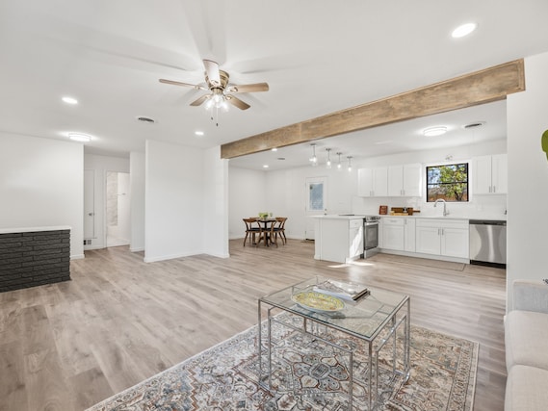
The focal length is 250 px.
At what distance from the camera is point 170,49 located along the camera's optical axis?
84.3 inches

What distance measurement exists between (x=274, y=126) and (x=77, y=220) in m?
4.83

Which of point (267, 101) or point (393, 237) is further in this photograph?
point (393, 237)

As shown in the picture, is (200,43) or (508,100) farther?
(508,100)

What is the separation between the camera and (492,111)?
3.65 m

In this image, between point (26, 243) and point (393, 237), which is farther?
point (393, 237)

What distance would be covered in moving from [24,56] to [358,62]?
122 inches

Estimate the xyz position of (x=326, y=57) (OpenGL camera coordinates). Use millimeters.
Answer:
(490, 1372, -2309)

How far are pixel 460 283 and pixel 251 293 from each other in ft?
10.5

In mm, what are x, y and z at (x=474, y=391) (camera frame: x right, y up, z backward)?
(1290, -1199, -1621)

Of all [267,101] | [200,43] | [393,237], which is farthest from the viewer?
[393,237]

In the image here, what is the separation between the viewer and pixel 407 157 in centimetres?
645

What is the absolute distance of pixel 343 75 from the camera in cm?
263

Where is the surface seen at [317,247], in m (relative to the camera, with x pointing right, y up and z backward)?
(0.98, -0.97, -5.63)

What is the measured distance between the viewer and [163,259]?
5.39m

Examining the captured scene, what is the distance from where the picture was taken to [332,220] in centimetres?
551

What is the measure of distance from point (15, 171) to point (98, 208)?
2.01 meters

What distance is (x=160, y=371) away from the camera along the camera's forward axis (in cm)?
180

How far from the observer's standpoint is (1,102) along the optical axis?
3.25 metres

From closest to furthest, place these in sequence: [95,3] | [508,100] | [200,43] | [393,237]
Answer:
[95,3]
[200,43]
[508,100]
[393,237]

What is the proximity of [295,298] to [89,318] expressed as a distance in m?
2.37

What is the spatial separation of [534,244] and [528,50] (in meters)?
1.72

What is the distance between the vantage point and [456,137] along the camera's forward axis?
16.5 ft
